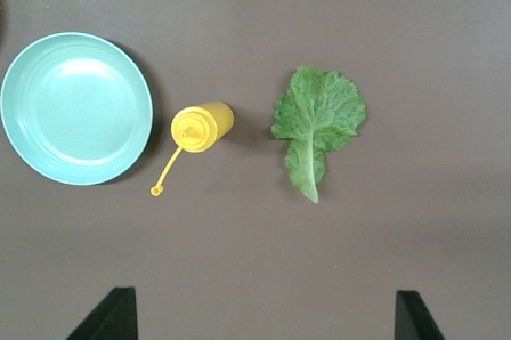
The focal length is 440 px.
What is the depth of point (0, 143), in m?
0.600
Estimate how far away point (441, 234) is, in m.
0.616
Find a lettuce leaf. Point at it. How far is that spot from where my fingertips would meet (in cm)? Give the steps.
Where the fingertips would meet: pixel (270, 300), depth ≈ 16.4 cm
Lettuce leaf: pixel (318, 121), depth ≈ 57.4 cm
Ahead = object depth − fingertip depth = 57.4 − 16.4 = 41.0 cm
Right of the fingertips ≈ 3.6 cm
Down from the fingertips ≈ -8.4 cm
Distance = √(ahead² + right² + down²) = √(41.0² + 3.6² + (-8.4)²) = 42.0 cm
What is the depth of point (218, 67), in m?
0.584
